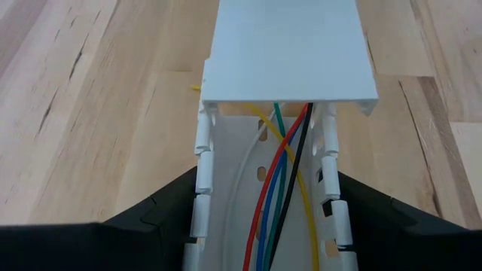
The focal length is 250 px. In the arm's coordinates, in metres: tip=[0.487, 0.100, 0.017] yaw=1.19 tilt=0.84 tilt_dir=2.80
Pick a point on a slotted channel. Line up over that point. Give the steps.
Slotted channel: at (207, 162)
Where the gripper would land: (265, 181)
Gap right in the image ≈ -0.020 m
Gap up in the image ≈ -0.003 m
Image right, in the arm's axes = (cos(yaw), sin(yaw)) = (cos(1.19), sin(1.19)) = (0.372, 0.928)
Image up, in the arm's axes = (-sin(yaw), cos(yaw)) = (-0.928, 0.372)
Move = gap right × image right + gap up × image up = -0.020 × (0.372, 0.928) + (-0.003) × (-0.928, 0.372) = (-0.005, -0.020) m
Target = tip + move = (0.487, 0.100) + (-0.005, -0.020) = (0.482, 0.080) m
Length of the move = √((-0.005)² + (-0.020)²) = 0.021 m
Lined up already (within 0.02 m)? 0.021 ≥ 0.02, so no
